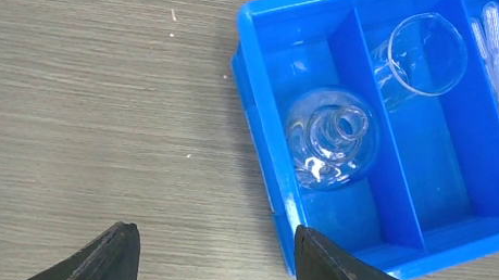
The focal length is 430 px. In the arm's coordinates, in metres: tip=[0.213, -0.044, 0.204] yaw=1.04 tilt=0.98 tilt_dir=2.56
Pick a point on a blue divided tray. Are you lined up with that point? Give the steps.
Blue divided tray: pixel (439, 201)
Spot straight below the gripper: (197, 228)
Gap right in the picture ≈ 0.204 m
Gap up in the picture ≈ 0.022 m
Picture right, in the arm's axes = (cos(yaw), sin(yaw)) = (cos(1.04), sin(1.04)) = (0.506, 0.862)
Picture up, in the arm's axes = (-sin(yaw), cos(yaw)) = (-0.862, 0.506)
Move = gap right × picture right + gap up × picture up = 0.204 × (0.506, 0.862) + 0.022 × (-0.862, 0.506) = (0.084, 0.187) m
New position = tip + move = (0.213, -0.044) + (0.084, 0.187) = (0.297, 0.143) m
Length of the move = √(0.084² + 0.187²) = 0.205 m
Lined up (within 0.02 m)? 0.205 ≥ 0.02, so no
